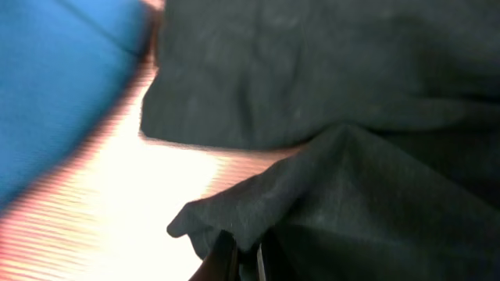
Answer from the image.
To line the hand up with the dark blue garment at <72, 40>, how far left or right, and how far up or down? No need to be exact. Tell me briefly.
0.07 meters left and 0.06 meters up, roughly.
Let me know the depth of the fabric at <358, 77>. No need to be exact. Tell me briefly.
0.10 meters, roughly.
How far into the scene is the dark blue garment, counting from the camera? No need to be exact. Answer in a sentence.
The camera is 0.11 meters from the dark blue garment.
teleop check: sideways distance from claw to the fabric at <358, 77>? No need to be exact. Tell me briefly.
Probably 0.04 meters right.
Gripper-frame vertical error to the fabric at <358, 77>? No need to be exact. Answer in a sentence.
Move 0.05 meters up.
